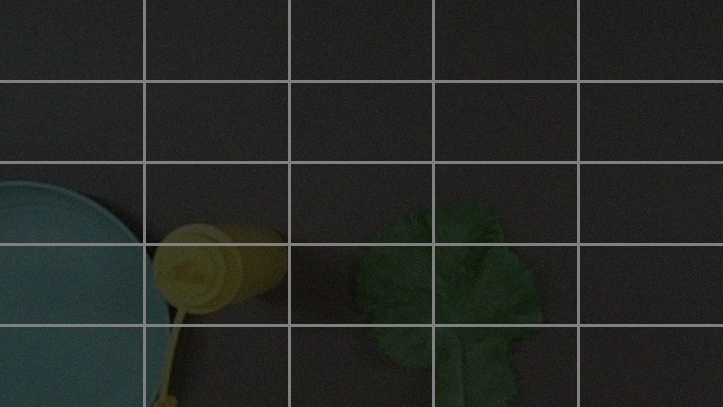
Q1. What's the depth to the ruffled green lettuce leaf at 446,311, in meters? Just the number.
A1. 0.584

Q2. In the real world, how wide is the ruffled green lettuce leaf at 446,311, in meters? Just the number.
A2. 0.111

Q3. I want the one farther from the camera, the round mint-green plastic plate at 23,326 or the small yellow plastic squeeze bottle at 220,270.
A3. round mint-green plastic plate

